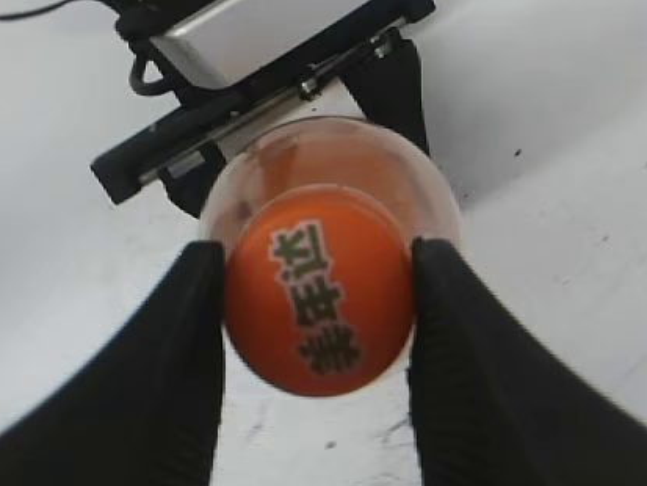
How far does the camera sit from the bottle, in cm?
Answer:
10.9 cm.
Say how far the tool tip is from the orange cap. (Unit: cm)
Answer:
1.6 cm.
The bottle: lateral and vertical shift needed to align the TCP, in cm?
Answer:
0.0 cm to the left and 2.0 cm up.
